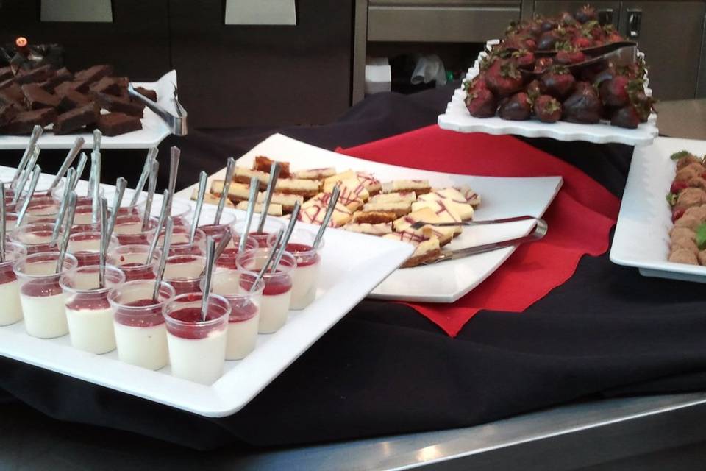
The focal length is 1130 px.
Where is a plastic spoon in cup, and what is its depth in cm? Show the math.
Position in the image: (207, 277)
Opposite edges: (203, 320), (211, 237)
Apparent size = sqrt((211 - 203)**2 + (320 - 237)**2) = 83 px
Real size ~ 6.2 cm
Distance = focal length * real size / apparent size = 1130 * 6.2 / 83 = 84.4 cm
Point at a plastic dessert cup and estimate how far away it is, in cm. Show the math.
Position in the image: (197, 336)
Opposite edges: (195, 293), (200, 383)
Apparent size = sqrt((200 - 195)**2 + (383 - 293)**2) = 90 px
Real size ~ 6.6 cm
Distance = focal length * real size / apparent size = 1130 * 6.6 / 90 = 82.9 cm
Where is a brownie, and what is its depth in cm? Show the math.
Position in the image: (119, 104)
Opposite edges: (93, 96), (142, 111)
Apparent size = sqrt((142 - 93)**2 + (111 - 96)**2) = 51 px
Real size ~ 5.8 cm
Distance = focal length * real size / apparent size = 1130 * 5.8 / 51 = 128.5 cm
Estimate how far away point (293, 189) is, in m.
1.232
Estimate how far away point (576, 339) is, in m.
0.955
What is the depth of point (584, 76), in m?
1.253
